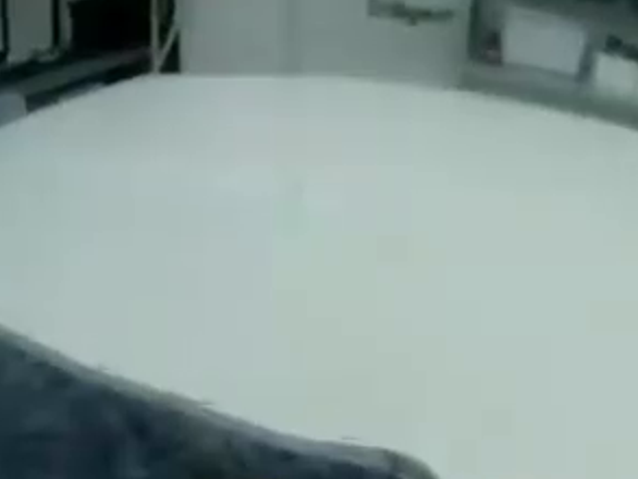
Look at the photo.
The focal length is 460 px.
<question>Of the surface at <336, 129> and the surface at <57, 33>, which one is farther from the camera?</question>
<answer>Between the surface at <57, 33> and the surface at <336, 129>, the more distant from the lens is the surface at <57, 33>.</answer>
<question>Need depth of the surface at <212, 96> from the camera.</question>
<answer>The distance from the camera to the surface at <212, 96> comes out to 0.724 meters.</answer>
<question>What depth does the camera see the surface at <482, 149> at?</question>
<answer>From where the picture was taken, the surface at <482, 149> is about 0.466 meters away.</answer>
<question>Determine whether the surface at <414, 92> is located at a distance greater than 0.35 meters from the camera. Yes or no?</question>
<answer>yes</answer>
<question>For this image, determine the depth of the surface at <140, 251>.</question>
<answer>From where the picture was taken, the surface at <140, 251> is about 0.273 meters away.</answer>
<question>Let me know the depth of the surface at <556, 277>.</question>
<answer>The surface at <556, 277> sits 0.244 meters from the camera.</answer>
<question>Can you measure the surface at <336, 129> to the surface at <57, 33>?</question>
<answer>The surface at <57, 33> lies at a distance from the surface at <336, 129> of about 4.165 meters.</answer>
